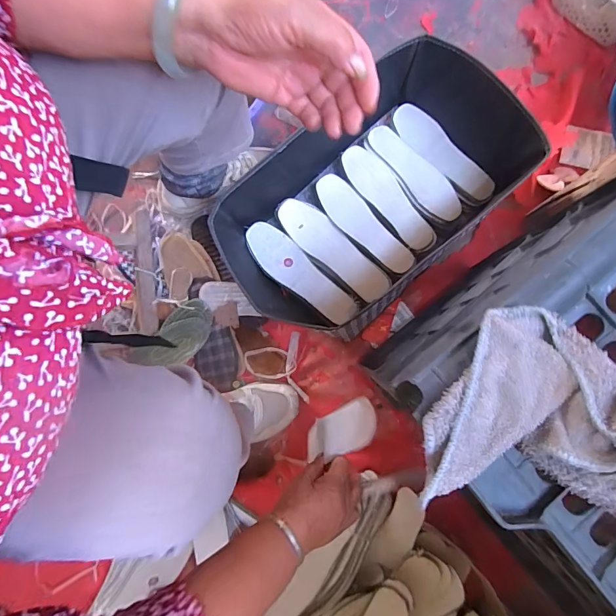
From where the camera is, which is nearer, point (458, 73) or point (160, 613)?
point (160, 613)

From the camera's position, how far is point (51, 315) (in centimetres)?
20.9

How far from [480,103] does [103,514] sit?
2.339 ft

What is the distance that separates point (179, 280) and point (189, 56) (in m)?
0.475

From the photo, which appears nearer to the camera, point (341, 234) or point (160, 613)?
point (160, 613)

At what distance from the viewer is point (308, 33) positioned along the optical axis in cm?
22.9

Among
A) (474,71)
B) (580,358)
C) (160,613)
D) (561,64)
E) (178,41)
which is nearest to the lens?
(580,358)

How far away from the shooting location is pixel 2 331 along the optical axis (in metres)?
0.210

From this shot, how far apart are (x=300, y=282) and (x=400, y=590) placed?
18.59 inches

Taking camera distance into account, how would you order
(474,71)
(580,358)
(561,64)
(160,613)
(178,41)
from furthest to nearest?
(561,64) → (474,71) → (160,613) → (178,41) → (580,358)

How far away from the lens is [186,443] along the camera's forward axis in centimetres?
27.0

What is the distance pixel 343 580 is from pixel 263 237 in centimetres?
54.7

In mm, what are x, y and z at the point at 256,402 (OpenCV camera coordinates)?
(-80, 150, 662)

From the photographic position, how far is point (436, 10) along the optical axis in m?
0.749

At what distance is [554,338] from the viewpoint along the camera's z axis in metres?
0.227

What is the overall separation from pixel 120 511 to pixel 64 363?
0.308ft

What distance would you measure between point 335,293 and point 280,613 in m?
0.480

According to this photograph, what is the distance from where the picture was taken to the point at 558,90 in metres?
0.730

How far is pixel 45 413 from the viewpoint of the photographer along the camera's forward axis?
23.4 cm

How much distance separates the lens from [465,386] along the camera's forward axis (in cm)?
22.1

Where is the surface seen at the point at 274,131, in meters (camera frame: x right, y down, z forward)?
(-0.064, -0.360, 0.766)

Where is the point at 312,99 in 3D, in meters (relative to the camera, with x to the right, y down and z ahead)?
(0.004, -0.165, 0.294)

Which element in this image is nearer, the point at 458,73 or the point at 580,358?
the point at 580,358
